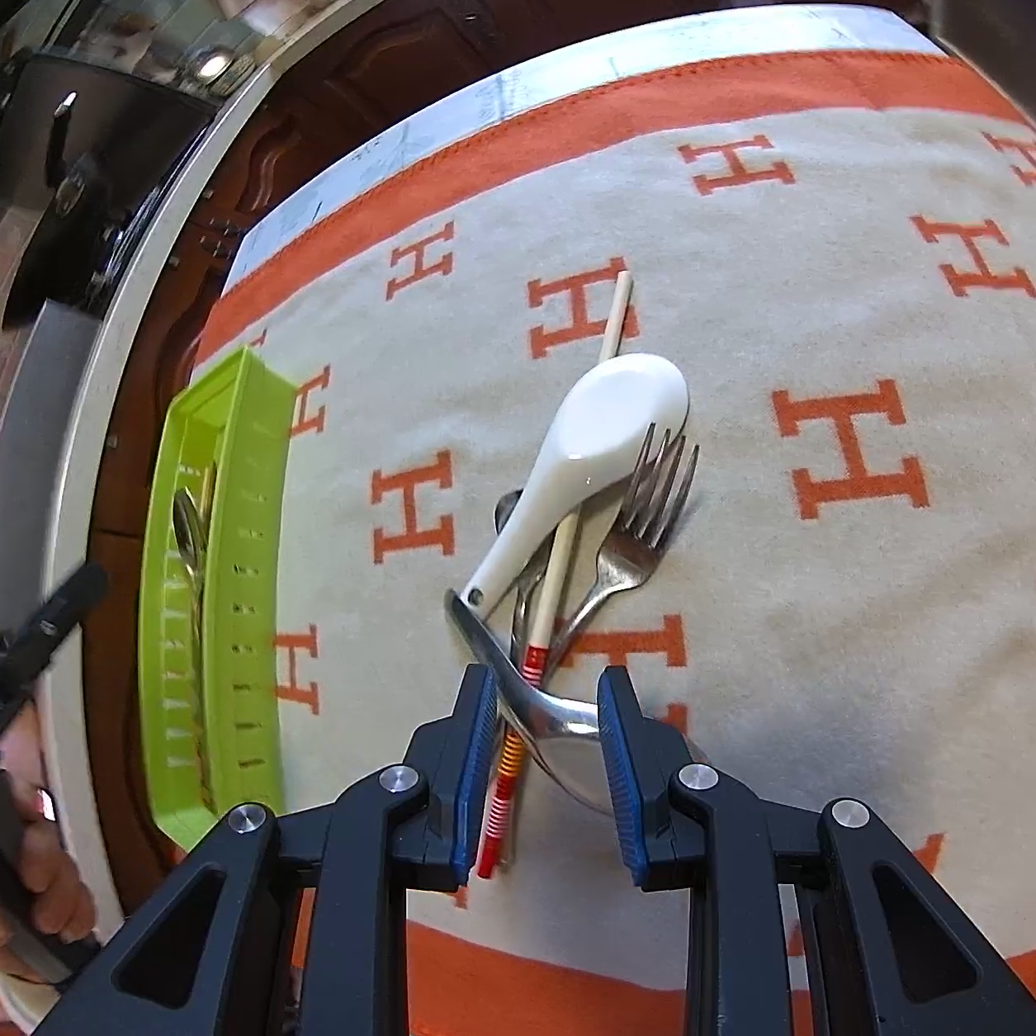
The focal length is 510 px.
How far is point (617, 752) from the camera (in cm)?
9.0
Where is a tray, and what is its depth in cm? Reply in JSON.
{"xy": [212, 758], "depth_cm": 19.5}
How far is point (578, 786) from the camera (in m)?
0.14
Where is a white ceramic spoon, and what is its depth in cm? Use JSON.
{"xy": [597, 433], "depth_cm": 16.1}
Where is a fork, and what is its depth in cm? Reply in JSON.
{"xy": [638, 538], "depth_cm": 16.5}
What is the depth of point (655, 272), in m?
0.18
